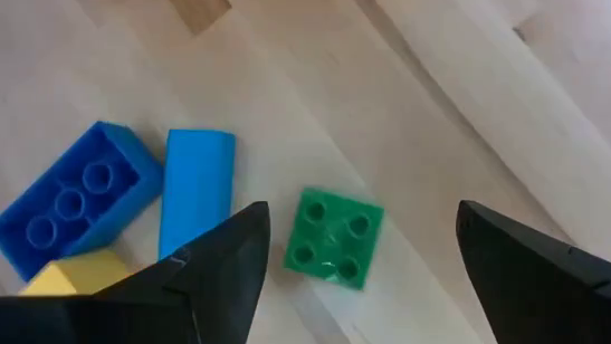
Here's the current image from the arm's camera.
How much distance separates the camera from the small green block near (335, 231)? No need to be exact. The small green block near (335, 231) sits about 13 cm away.
Find the distance between the blue cube near (99, 184) and the camera. No need to be exact. Around 14 cm.
Edge to edge, how wide is the blue cube near (99, 184)? No need to be exact. The blue cube near (99, 184): about 4 cm.
Taking depth into account, what's the distance between the small green block near (335, 231) and the blue cube near (99, 184)? No need to be exact. That's roughly 10 cm.
width of the small green block near (335, 231)? No need to be exact. My estimate is 3 cm.
